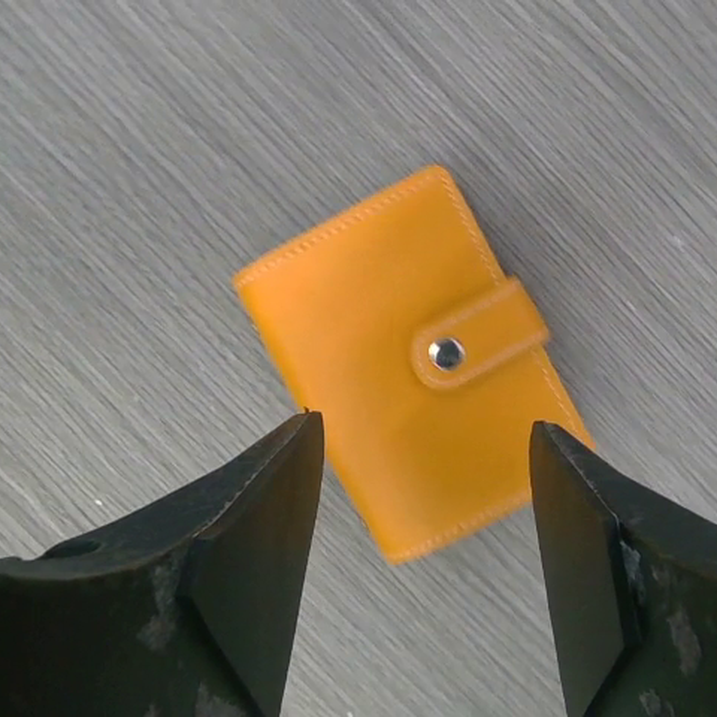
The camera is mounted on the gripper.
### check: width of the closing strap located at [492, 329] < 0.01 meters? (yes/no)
no

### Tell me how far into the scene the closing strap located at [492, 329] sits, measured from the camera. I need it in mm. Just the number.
193

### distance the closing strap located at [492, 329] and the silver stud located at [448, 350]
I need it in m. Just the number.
0.014

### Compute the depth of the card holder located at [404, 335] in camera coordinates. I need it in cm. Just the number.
19.5

